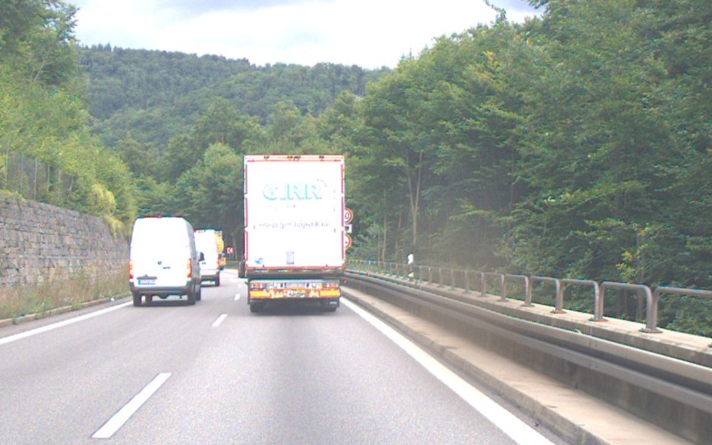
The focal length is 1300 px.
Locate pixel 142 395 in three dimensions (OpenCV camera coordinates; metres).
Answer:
(-2.30, 1.78, 13.97)

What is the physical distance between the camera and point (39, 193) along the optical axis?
147 ft

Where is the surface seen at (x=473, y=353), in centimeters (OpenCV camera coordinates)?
(168, 178, 1864)

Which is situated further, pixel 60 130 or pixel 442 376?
pixel 60 130

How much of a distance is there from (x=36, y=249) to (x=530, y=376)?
1061 inches

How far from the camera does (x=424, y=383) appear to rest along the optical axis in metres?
15.8

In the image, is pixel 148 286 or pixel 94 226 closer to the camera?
pixel 148 286

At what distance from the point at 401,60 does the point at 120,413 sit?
55329mm

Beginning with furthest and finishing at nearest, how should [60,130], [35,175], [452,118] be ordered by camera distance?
[60,130], [452,118], [35,175]

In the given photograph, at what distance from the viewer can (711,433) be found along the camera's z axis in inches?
382

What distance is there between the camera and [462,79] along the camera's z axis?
51995 millimetres

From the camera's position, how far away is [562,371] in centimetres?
1503

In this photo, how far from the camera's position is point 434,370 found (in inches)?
698

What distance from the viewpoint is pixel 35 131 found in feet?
158

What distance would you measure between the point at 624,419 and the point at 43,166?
1469 inches

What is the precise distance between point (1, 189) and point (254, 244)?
29.4 feet

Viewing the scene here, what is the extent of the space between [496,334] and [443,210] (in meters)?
41.8

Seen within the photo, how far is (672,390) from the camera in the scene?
33.9 feet

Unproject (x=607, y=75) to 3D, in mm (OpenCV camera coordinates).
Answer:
(6636, -3686, 34619)

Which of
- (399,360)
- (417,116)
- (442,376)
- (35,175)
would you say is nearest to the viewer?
(442,376)

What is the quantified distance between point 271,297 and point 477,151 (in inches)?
828

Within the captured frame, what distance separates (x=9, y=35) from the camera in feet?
178

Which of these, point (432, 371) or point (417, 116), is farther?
point (417, 116)
